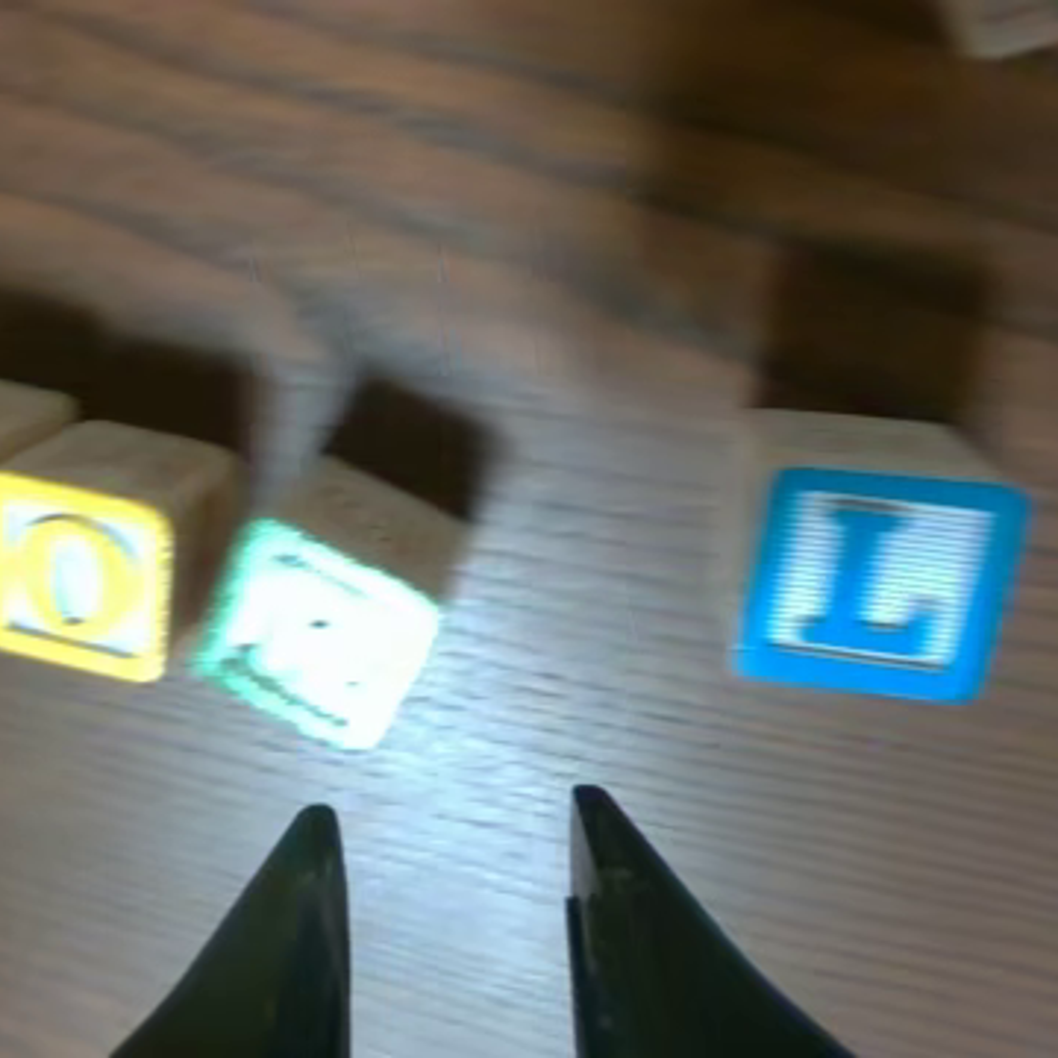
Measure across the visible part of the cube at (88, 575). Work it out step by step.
Actual span ≈ 4.0 cm
Opposite edges: (67, 662), (126, 426)
Span in the image = √((126 − 67)² + (662 − 426)²) = 243 px
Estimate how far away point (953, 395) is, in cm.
13.9
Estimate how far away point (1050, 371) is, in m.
0.135
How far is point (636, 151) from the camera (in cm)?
13.6
